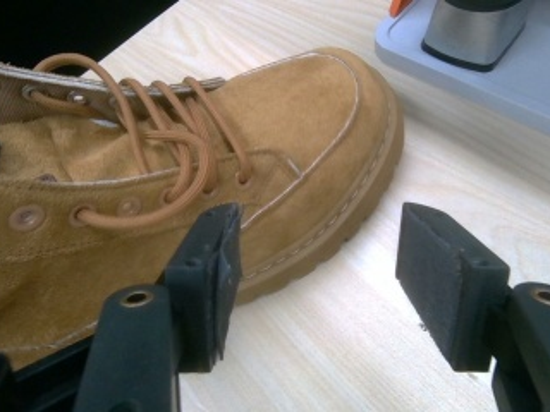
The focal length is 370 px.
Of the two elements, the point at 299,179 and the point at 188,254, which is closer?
the point at 188,254

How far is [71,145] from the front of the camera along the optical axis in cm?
16.4

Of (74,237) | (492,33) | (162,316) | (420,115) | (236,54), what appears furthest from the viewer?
(236,54)

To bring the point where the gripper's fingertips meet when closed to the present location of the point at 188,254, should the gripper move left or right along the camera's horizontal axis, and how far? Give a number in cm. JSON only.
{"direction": "left", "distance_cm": 3.0}

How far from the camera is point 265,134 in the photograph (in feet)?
0.563

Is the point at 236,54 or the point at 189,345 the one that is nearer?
the point at 189,345

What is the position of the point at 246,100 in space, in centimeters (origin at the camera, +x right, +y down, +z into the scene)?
(-1.4, -5.1, 18.3)

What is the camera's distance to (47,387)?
6.4 cm

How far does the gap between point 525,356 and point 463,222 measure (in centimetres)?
16.1

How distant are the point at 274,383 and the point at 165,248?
94 mm

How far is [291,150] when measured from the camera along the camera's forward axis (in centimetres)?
17.1

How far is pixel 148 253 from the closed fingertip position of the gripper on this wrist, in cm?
7.3

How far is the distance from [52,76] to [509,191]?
0.772 ft

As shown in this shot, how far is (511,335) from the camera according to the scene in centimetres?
6.5

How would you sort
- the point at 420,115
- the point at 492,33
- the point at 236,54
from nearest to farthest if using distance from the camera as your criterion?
the point at 492,33 < the point at 420,115 < the point at 236,54

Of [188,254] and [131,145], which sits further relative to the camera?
[131,145]

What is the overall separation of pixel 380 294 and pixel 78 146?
0.164m

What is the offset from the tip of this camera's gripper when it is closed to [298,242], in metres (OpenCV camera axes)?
(-0.001, 0.012, 0.071)

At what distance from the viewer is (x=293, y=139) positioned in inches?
6.80

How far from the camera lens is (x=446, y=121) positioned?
0.238m

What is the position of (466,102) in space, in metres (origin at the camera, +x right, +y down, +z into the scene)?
(0.126, -0.068, 0.240)

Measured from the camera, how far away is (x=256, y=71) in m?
0.204

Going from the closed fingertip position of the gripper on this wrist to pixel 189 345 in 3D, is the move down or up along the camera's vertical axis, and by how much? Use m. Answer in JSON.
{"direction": "down", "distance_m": 0.021}

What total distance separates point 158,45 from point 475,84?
269 mm

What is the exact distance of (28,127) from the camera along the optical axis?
0.531 ft

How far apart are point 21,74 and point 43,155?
0.032 m

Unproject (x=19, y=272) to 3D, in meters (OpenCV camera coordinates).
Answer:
(-0.081, 0.021, 0.120)
